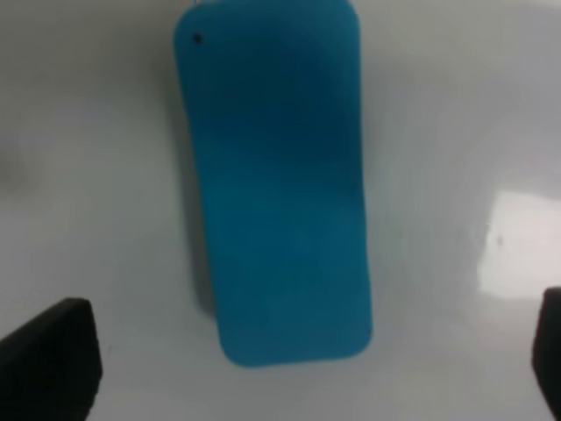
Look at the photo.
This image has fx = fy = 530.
how much farther is the point at (258, 356) compared to the point at (356, 50)
Reply in plain English.
24 mm.

Out of the point at (232, 53) and the point at (430, 284), which one is the farther away? Reply in plain English.
The point at (430, 284).

Quick one: depth of the eraser at (276, 184)? Reply in plain English.
It's 154 mm away.

Distance of the point at (234, 122) from the lens? Reply in plain English.
Approximately 148 mm.

Is the point at (506, 192) less than 90 mm out from the lens? Answer yes or no.
No.

Can you tell how far the point at (425, 92) is from the camera? Reply in plain English.
Roughly 156 mm.

distance from the eraser at (276, 184) to the point at (258, 356)? Reply in plain English.
57 mm

